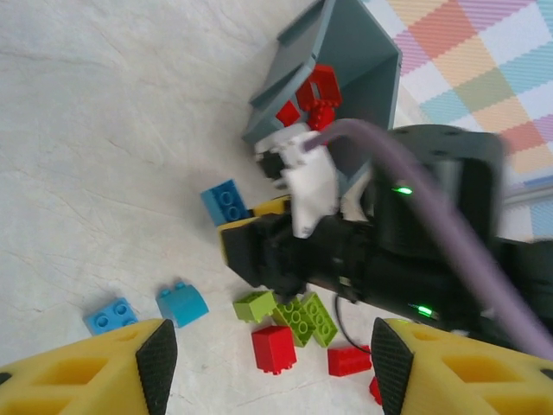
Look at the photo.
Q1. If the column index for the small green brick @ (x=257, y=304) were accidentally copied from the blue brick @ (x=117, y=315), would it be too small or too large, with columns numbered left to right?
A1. too small

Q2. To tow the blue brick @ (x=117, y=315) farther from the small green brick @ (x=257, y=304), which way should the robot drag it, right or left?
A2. left

